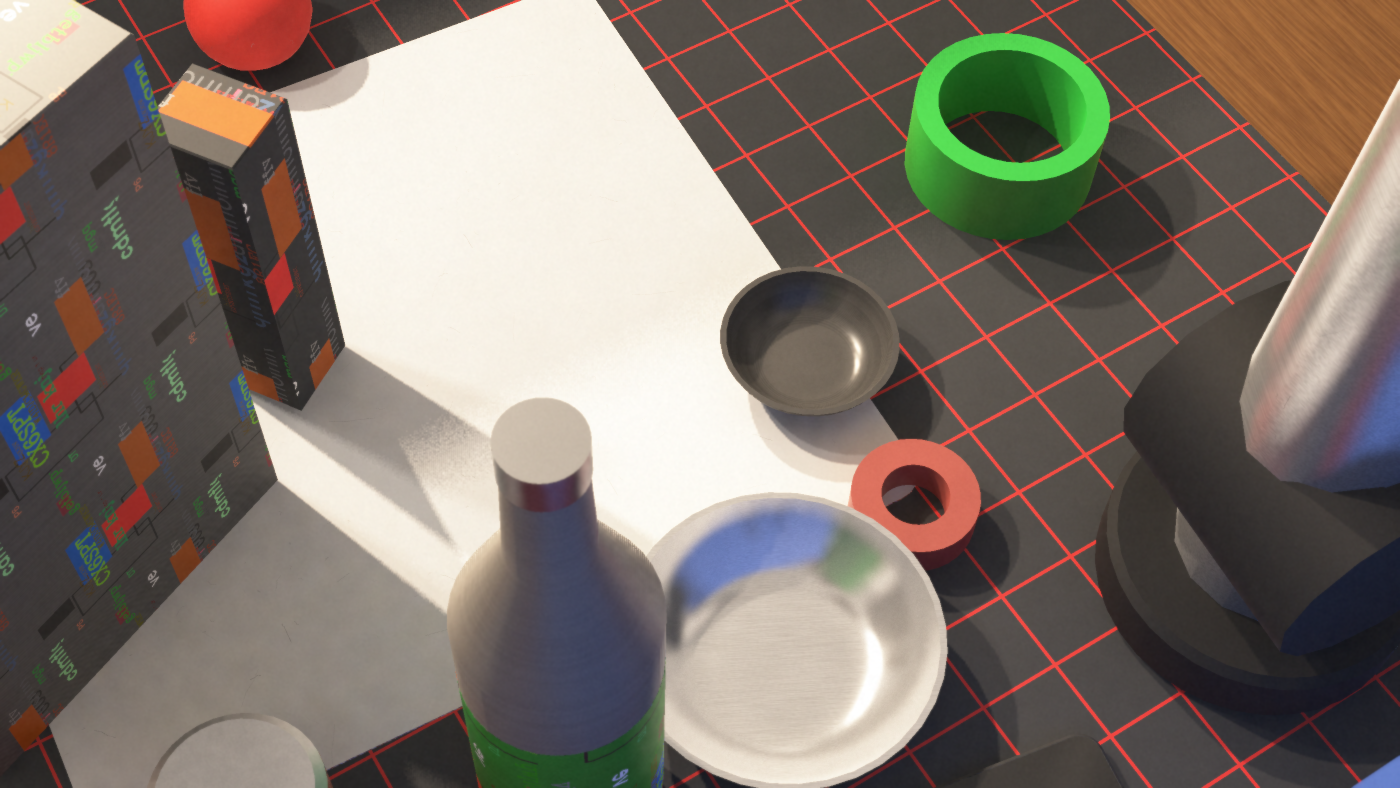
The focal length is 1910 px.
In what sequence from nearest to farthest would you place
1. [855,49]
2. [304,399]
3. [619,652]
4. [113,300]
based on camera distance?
[619,652] < [113,300] < [304,399] < [855,49]

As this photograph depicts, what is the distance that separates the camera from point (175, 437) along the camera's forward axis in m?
0.80

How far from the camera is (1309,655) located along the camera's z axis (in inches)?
32.52

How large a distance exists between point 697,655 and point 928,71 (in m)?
0.34

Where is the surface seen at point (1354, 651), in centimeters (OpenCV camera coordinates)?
(28.4, 11.2, 82.8)

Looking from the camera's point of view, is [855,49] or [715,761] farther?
[855,49]

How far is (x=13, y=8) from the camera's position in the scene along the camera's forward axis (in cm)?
65.1

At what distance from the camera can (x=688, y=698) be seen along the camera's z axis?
837 millimetres

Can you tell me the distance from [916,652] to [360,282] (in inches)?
13.37

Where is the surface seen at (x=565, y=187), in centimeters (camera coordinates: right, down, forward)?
(-7.0, -10.8, 99.9)

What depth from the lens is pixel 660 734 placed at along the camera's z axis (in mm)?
726

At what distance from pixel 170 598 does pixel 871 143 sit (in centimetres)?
43.1

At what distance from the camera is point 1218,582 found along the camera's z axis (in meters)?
0.83

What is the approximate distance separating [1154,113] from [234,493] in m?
0.53

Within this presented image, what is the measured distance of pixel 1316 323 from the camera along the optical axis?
695 millimetres

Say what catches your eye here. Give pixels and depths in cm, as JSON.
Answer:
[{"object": "box", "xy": [256, 229], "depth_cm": 80.6}]

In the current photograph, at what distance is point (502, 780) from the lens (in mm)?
710

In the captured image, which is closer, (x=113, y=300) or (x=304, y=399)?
(x=113, y=300)
